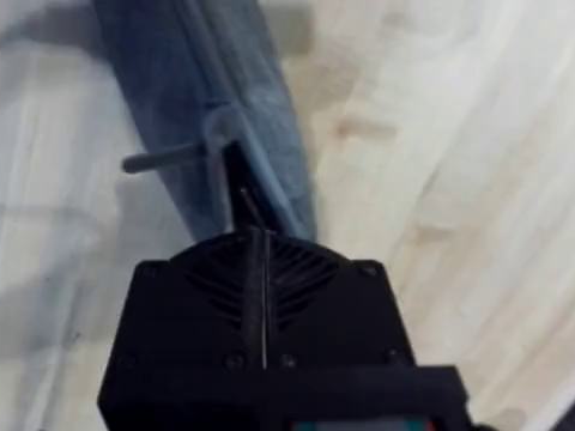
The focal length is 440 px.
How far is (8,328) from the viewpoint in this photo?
0.314 m

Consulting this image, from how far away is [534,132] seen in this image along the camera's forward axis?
0.347 meters

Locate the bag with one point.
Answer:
(191, 97)

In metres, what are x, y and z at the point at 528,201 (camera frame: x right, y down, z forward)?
(0.198, -0.011, 0.376)

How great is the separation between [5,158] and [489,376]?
0.474m

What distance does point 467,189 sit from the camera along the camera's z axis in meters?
0.356

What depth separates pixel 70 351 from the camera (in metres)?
0.335

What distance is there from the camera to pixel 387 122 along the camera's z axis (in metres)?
0.315

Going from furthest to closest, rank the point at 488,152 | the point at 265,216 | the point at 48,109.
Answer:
the point at 488,152 → the point at 48,109 → the point at 265,216

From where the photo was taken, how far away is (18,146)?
0.262 meters

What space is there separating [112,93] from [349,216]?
7.46 inches

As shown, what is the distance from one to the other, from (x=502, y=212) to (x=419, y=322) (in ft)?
0.392

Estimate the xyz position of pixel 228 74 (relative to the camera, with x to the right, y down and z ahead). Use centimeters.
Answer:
(-2.9, -6.8, 20.9)

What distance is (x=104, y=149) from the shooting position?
0.275 meters

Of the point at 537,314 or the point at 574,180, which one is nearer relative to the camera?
the point at 574,180

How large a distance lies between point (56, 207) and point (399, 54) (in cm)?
25.1

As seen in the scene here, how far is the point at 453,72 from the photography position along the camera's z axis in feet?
1.018

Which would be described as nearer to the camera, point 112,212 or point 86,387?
point 112,212
